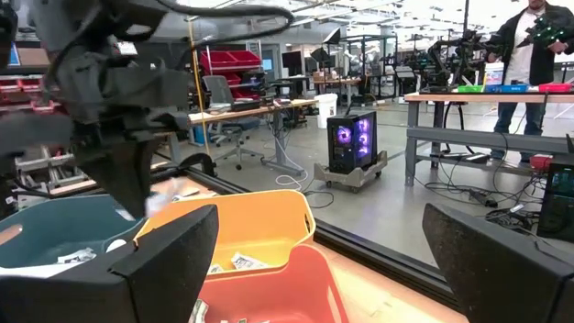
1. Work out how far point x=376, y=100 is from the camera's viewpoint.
4951 millimeters
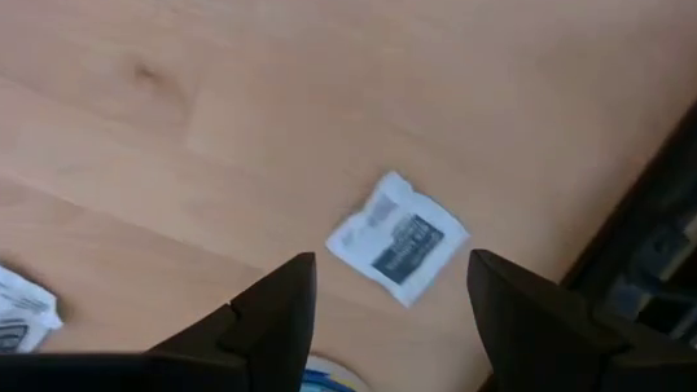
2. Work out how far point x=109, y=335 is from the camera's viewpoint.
236 millimeters
